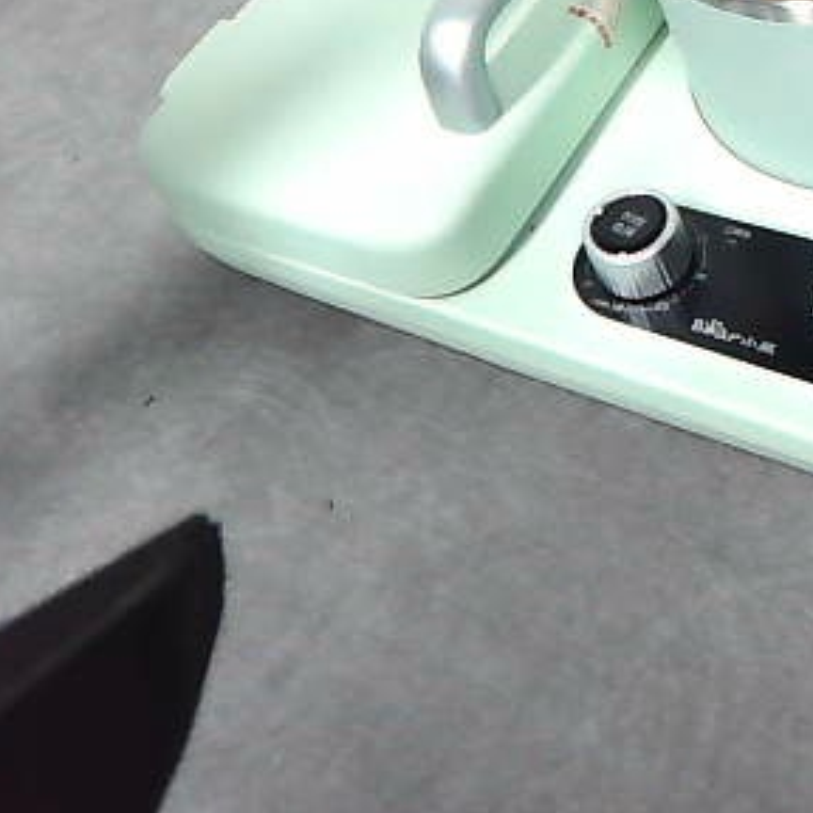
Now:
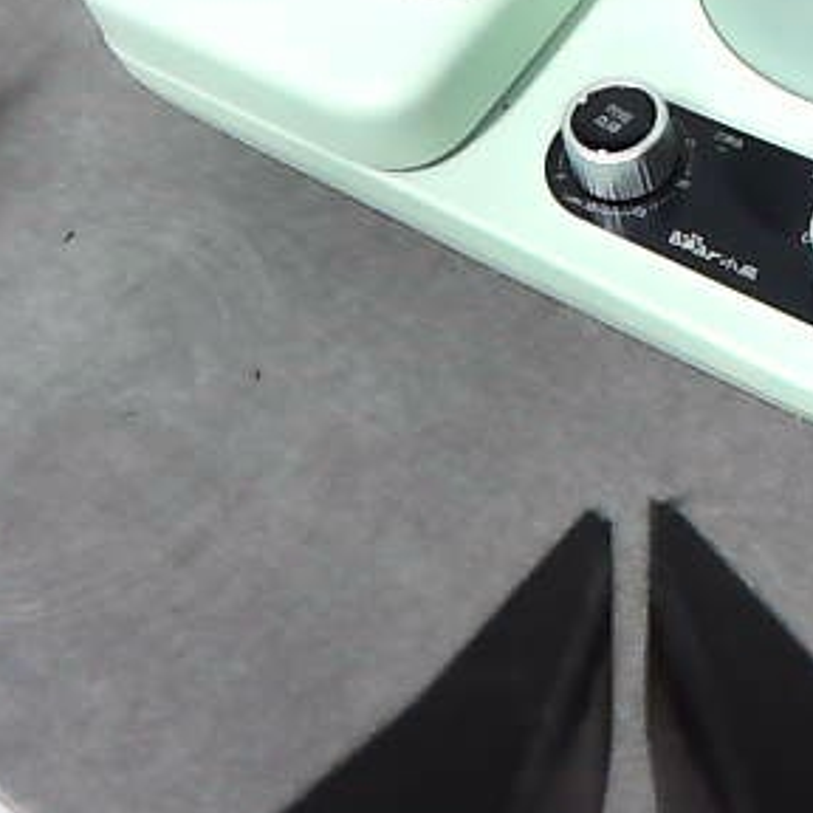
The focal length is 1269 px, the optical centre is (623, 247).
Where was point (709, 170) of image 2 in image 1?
[723, 262]
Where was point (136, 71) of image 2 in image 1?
[203, 242]
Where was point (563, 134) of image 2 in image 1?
[585, 244]
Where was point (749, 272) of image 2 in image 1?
[768, 348]
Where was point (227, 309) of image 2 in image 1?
[298, 448]
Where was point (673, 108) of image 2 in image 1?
[683, 210]
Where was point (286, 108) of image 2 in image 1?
[336, 253]
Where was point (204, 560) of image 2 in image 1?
[295, 683]
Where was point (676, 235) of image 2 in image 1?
[697, 323]
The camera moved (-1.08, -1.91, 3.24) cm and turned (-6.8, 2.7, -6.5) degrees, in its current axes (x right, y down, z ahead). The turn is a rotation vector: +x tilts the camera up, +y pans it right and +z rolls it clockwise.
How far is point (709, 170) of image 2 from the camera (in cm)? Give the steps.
In image 1: (723, 262)
Lens distortion: small
With the camera's turn undone = (723, 262) rotated by (6.8, -2.7, 6.5) degrees = (670, 119)
Shift in y = 119 - 170 = -51 px
Pixels from centre = 119 - 247 = -128 px
Depth = (focal length · move down - pixels from centre · move ahead) / shift = (1269 · (-1.91) - (-128) · 3.24) / (-51) = (-2423.79 - (-414.72)) / (-51) = -2009.07 / (-51) = 39.4 cm
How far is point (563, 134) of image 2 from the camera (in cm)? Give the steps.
In image 1: (585, 244)
Lens distortion: small
With the camera's turn undone = (585, 244) rotated by (6.8, -2.7, 6.5) degrees = (534, 85)
Shift in y = 85 - 134 = -49 px
Pixels from centre = 85 - 247 = -162 px
Depth = (focal length · move down - pixels from centre · move ahead) / shift = (1269 · (-1.91) - (-162) · 3.24) / (-49) = (-2423.79 - (-524.88)) / (-49) = -1898.91 / (-49) = 38.8 cm
